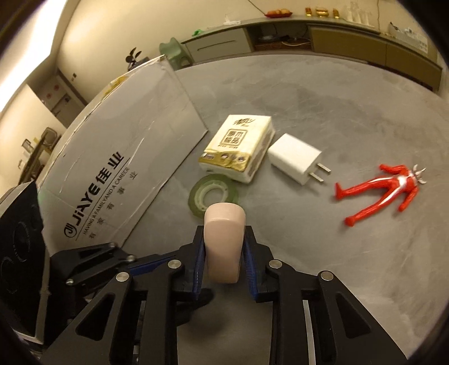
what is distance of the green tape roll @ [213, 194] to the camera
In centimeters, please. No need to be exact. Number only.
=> 17
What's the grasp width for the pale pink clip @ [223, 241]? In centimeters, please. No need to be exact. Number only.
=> 2
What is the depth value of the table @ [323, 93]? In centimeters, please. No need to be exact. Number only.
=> 20
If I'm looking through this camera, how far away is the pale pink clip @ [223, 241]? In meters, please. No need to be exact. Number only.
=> 0.10
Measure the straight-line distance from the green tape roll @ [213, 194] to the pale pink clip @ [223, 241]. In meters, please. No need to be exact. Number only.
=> 0.08
